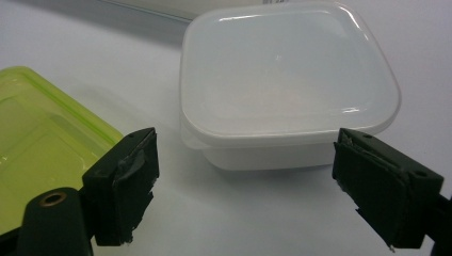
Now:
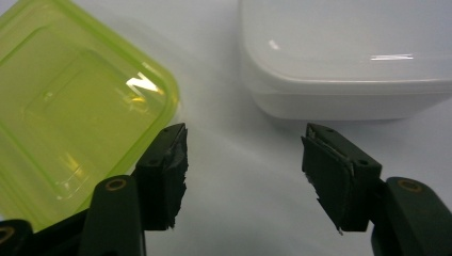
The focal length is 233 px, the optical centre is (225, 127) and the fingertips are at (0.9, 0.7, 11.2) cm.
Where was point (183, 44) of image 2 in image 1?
[142, 108]
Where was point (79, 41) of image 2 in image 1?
[44, 108]
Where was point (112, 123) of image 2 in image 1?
[68, 184]
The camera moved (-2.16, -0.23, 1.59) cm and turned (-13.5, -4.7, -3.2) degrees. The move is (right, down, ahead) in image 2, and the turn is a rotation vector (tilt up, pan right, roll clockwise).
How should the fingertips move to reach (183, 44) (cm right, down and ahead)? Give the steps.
Same point in image 1: (142, 108)
Lens distortion: small
Without the rotation = (142, 108) rotated by (13.5, 4.7, 3.2) degrees = (162, 48)
Disparity in x = 162 − 183 = -21 px
Pixels from centre = 162 − 225 = -63 px
Depth = (focal length × move right − pixels from centre × move ahead) / disparity = (233 × (-2.16) − (-63) × 1.59) / (-21) = (-503.28 − (-100.17)) / (-21) = -403.11 / (-21) = 19.2 cm
Right of the camera = (x − centre x) × depth / focal length = (183 − 225) × 19.2 / 233 = -3.5 cm
Down from the camera = (y − centre y) × depth / focal length = (44 − 127) × 19.2 / 233 = -6.8 cm
Offset = (right, down, depth) − fingertips = (-3.5, -6.8, 19.2) − (0.9, 0.7, 11.2) = (-4.4, -7.5, 8.0) cm
If I closed now, would that point be between the fingertips? no
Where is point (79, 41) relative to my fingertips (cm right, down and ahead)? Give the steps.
Same point in image 1: (44, 108)
Lens distortion: small
Without the rotation = (44, 108) rotated by (13.5, 4.7, 3.2) degrees = (67, 44)
Disparity in x = 67 − 79 = -12 px
Pixels from centre = 67 − 225 = -158 px
Depth = (focal length × move right − pixels from centre × move ahead) / disparity = (233 × (-2.16) − (-158) × 1.59) / (-12) = (-503.28 − (-251.22)) / (-12) = -252.06 / (-12) = 21.0 cm
Right of the camera ≈ -13.4 cm
Down from the camera ≈ -7.9 cm
Offset = (right, down, depth) − fingertips = (-13.4, -7.9, 21.0) − (0.9, 0.7, 11.2) = (-14.3, -8.6, 9.8) cm
If I closed now, would that point be between the fingertips? no
